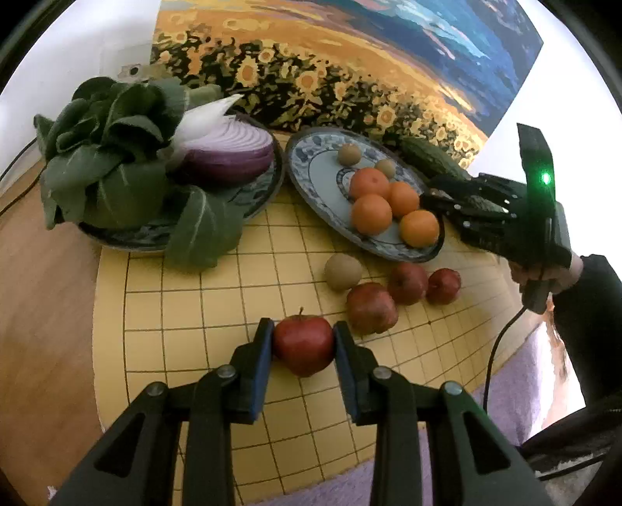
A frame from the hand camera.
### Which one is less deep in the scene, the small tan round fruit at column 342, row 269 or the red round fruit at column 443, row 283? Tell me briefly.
The small tan round fruit is nearer the lens.

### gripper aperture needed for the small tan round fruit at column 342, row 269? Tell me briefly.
I'd put it at 2.3 cm.

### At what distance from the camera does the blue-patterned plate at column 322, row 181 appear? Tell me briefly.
It's about 19.9 cm away.

